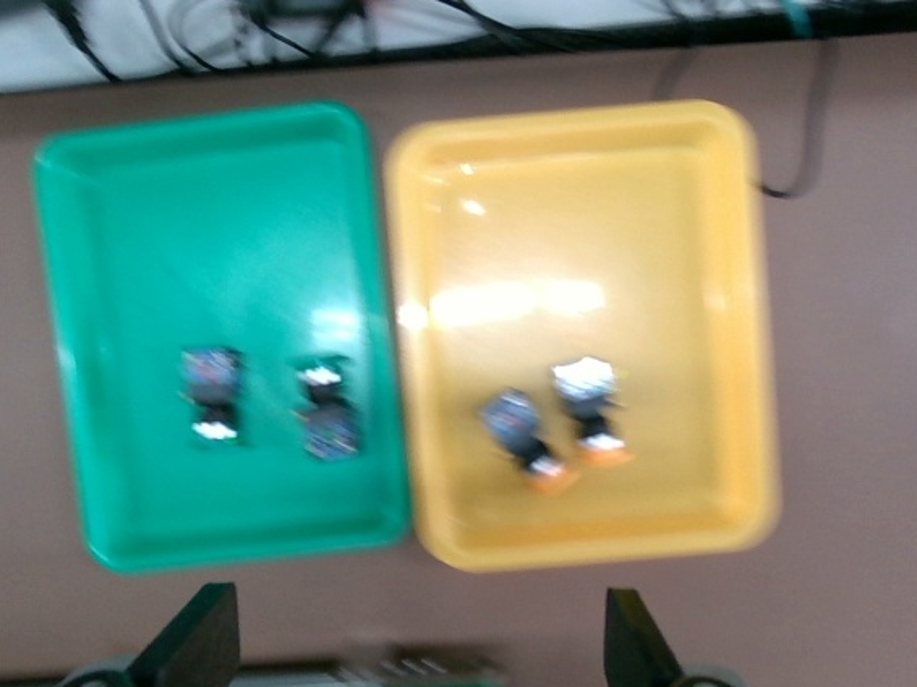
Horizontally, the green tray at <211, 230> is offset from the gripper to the left.
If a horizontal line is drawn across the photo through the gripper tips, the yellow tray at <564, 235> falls above it.
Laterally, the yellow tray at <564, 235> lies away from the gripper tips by 0.09 m right.
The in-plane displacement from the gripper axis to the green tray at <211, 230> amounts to 0.19 m left and 0.13 m up.
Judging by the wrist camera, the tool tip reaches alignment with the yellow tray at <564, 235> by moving up.
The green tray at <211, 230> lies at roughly 0.49 m from the camera.
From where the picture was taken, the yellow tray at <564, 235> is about 0.48 m away.
